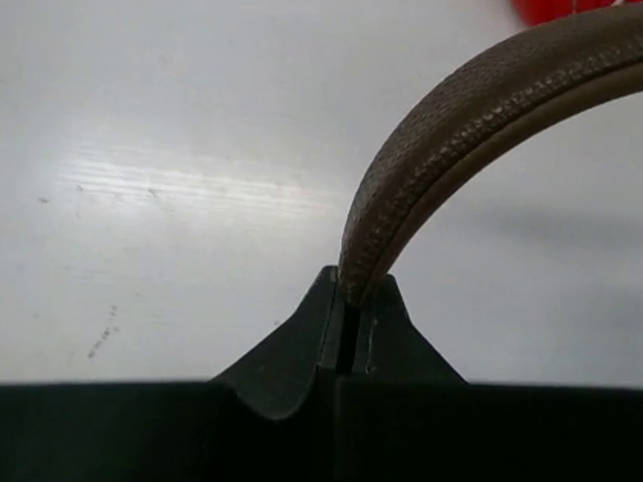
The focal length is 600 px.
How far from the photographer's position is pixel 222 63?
44.3cm

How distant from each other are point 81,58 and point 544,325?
0.391m

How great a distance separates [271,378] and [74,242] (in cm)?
39.9

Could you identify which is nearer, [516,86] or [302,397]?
[302,397]

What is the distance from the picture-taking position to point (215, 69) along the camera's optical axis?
44.3 cm

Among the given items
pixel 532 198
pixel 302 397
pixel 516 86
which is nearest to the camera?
pixel 302 397

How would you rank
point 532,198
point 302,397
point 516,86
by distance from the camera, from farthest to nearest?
1. point 532,198
2. point 516,86
3. point 302,397

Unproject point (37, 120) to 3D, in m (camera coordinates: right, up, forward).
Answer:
(-0.200, 0.086, 0.444)

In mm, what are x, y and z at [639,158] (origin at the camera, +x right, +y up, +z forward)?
(247, 64, 441)

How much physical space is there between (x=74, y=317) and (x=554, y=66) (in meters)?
0.413

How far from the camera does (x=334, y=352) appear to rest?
93 millimetres

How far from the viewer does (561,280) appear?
0.442 m

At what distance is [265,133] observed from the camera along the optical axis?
1.454ft

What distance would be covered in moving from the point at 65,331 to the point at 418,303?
0.252 metres

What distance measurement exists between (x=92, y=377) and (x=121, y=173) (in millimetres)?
145

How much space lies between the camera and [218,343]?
44.3 centimetres

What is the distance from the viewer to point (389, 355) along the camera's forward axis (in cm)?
9.0

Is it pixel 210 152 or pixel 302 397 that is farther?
pixel 210 152

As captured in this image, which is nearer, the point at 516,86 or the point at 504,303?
the point at 516,86

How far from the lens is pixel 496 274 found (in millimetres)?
442

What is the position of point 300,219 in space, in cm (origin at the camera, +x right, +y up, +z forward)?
(-1.4, 1.6, 44.3)

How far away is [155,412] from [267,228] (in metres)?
0.410

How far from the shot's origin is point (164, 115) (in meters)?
0.443
